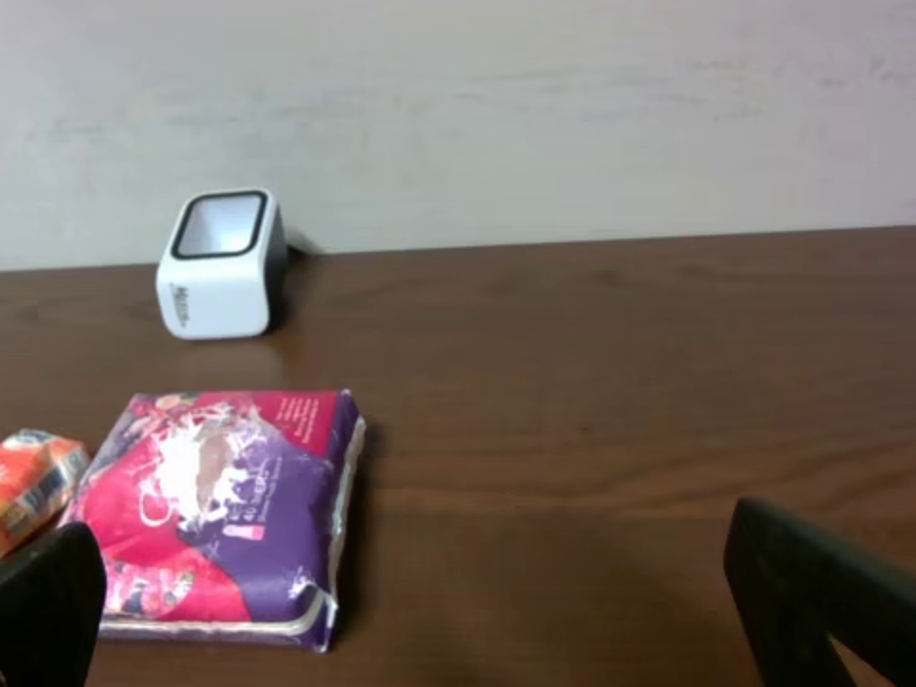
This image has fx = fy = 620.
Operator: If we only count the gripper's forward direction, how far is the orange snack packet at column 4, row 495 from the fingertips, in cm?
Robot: Looking down the gripper's axis, the fingertips are behind the orange snack packet at column 4, row 495 by 18.9 centimeters.
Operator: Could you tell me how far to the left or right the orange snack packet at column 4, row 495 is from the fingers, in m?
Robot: To be in line with the orange snack packet at column 4, row 495, the fingertips should slide 0.210 meters left.
